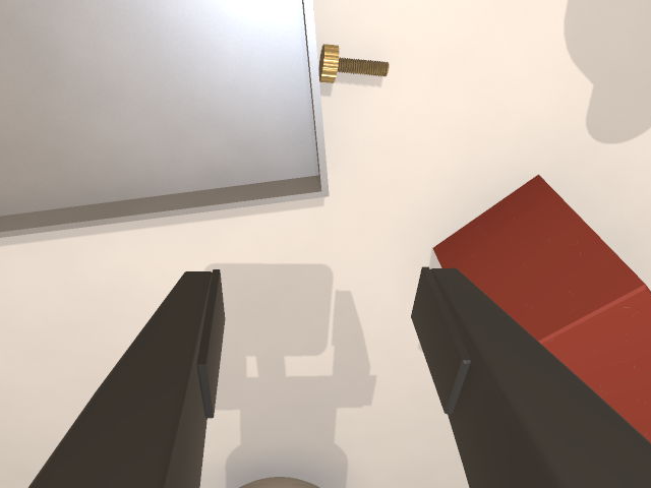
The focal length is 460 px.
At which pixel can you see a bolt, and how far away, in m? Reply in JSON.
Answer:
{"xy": [347, 64], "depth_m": 0.184}

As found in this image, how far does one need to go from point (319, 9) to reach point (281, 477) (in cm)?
36.4

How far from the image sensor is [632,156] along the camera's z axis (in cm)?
23.6

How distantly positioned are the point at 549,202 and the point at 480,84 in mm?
63

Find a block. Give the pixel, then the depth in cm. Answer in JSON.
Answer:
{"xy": [586, 310], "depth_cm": 18.0}

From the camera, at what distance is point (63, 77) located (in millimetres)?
180

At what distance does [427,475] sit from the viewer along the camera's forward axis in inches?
16.50

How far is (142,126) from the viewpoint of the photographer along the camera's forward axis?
0.196 m

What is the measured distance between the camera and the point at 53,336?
0.273 metres

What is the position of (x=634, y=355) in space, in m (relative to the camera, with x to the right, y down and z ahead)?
(0.123, 0.045, 0.195)

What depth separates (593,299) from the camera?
0.594 feet

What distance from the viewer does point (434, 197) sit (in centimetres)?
23.9

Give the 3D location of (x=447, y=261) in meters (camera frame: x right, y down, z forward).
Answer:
(0.062, 0.009, 0.244)

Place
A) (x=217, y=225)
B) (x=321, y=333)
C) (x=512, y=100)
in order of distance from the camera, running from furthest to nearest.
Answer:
1. (x=321, y=333)
2. (x=217, y=225)
3. (x=512, y=100)

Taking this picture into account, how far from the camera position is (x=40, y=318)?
26.3 cm

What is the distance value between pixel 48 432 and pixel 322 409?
0.699 ft

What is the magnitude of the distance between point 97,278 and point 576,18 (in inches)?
10.26

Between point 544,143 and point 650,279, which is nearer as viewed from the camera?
point 544,143
